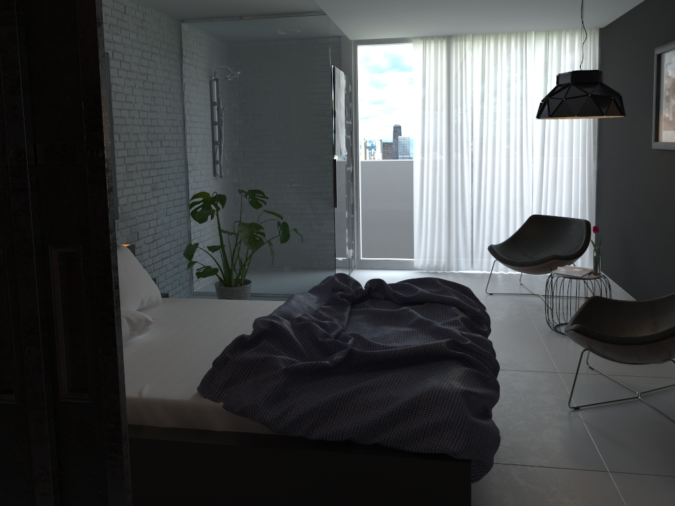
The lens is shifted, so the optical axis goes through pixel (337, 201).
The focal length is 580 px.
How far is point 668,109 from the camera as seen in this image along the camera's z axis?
404 centimetres

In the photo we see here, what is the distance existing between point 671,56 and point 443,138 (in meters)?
2.48

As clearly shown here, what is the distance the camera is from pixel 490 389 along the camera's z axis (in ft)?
7.85

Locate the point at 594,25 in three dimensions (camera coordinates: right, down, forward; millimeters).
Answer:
(2444, -1674, 5543)

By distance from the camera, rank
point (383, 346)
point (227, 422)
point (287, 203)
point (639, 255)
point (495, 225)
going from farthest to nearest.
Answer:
point (495, 225), point (287, 203), point (639, 255), point (383, 346), point (227, 422)

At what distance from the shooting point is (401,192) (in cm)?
639

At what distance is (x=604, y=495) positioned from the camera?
7.70 ft

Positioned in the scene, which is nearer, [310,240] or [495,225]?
[310,240]

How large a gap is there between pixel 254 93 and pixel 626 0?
10.3ft

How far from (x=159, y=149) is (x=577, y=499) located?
3.94 meters

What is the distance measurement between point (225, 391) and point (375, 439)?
63cm

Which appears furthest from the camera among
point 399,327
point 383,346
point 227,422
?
point 399,327

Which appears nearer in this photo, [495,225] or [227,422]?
[227,422]

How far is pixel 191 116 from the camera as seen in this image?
212 inches

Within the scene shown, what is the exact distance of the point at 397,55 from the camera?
20.5 ft

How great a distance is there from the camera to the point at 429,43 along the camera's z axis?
6043 millimetres

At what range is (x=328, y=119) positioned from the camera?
5.18 meters

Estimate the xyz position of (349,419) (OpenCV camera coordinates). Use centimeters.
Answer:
(4, 80, 214)

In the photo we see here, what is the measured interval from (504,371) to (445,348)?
4.61ft

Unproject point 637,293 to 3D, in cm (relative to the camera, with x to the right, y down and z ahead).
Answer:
(243, 75, 471)

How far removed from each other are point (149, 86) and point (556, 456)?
154 inches

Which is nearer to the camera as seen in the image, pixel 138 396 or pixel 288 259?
pixel 138 396

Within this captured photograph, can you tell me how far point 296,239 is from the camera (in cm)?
535
